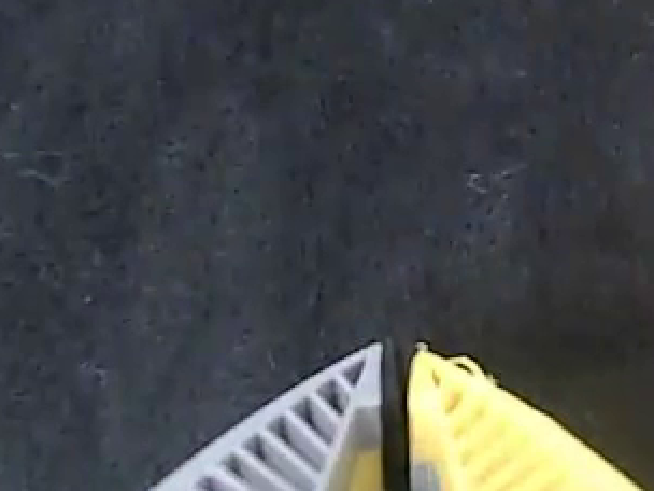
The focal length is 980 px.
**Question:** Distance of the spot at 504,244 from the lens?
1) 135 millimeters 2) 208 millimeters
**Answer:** 1

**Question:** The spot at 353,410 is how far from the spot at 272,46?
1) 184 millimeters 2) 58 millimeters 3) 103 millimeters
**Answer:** 2

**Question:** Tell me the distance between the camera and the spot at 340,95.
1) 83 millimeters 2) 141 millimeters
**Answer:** 2

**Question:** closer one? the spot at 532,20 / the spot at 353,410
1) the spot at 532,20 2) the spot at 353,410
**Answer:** 2

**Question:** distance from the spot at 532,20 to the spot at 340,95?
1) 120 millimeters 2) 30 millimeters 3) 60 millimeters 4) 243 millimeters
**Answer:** 2

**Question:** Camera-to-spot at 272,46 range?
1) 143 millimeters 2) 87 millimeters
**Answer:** 1

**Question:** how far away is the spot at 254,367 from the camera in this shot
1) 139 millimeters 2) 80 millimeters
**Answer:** 1

